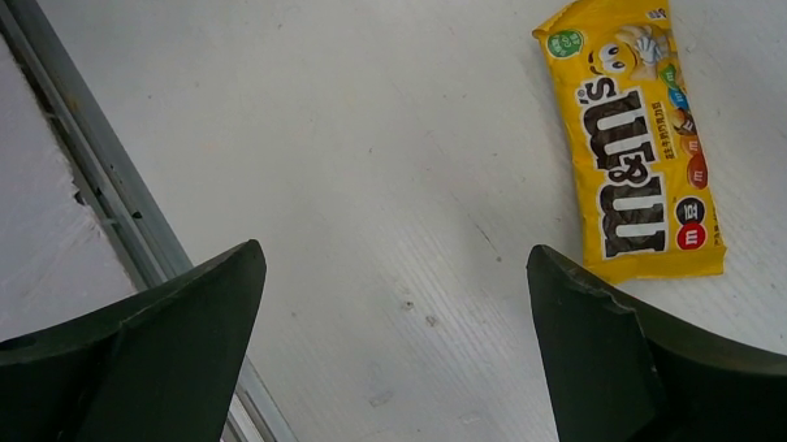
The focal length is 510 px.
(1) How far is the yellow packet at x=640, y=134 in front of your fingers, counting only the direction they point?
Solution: around 79 millimeters
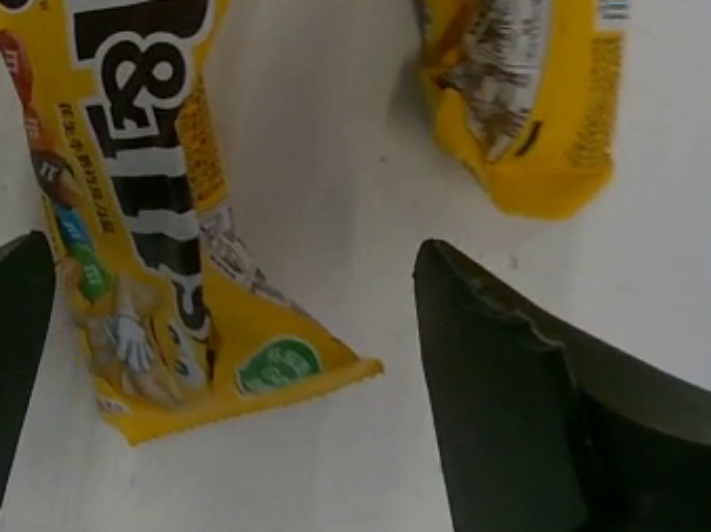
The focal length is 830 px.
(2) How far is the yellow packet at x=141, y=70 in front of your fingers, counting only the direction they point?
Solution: around 15 millimeters
